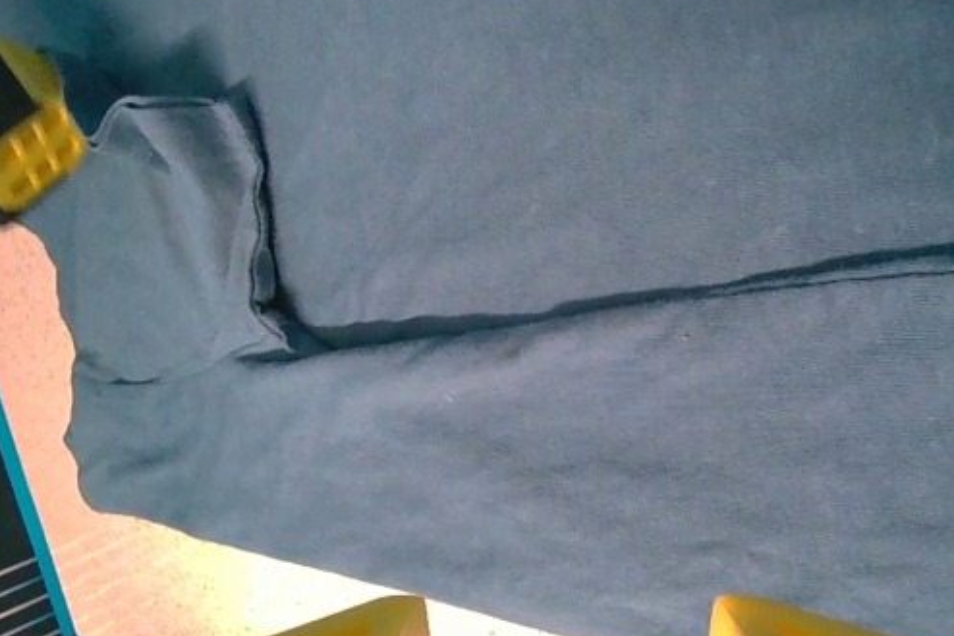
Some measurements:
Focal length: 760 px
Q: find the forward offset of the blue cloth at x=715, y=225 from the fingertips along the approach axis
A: 10.8 centimetres from the fingertips.
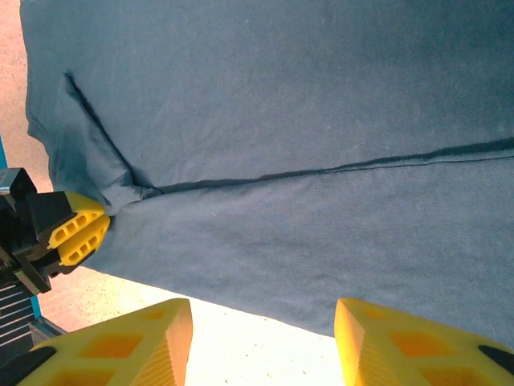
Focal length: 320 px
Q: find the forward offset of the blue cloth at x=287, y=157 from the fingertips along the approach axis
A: 12.9 centimetres from the fingertips.
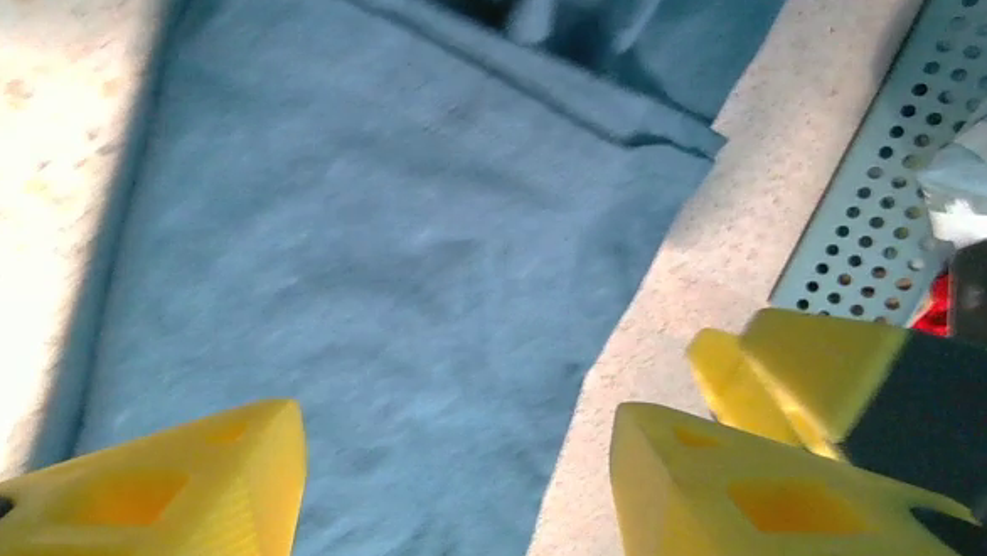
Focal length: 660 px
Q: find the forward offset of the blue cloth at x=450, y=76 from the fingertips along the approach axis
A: 10.0 centimetres from the fingertips.
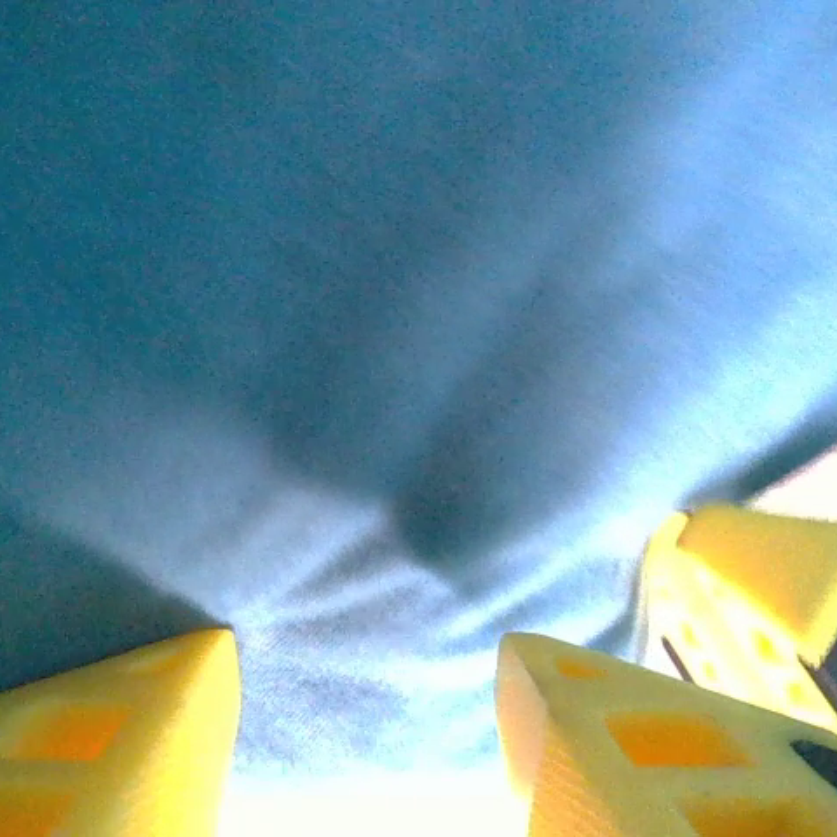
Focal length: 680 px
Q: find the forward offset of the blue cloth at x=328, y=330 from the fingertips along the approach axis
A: 1.0 centimetres from the fingertips.
